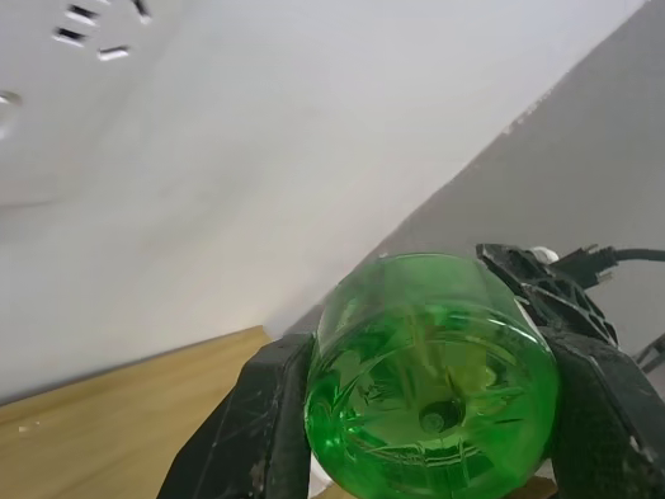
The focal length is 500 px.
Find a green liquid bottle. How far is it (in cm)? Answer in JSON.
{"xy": [433, 381], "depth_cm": 8.3}
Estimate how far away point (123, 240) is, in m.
0.23
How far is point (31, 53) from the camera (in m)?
0.11
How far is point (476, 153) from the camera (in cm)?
67.1
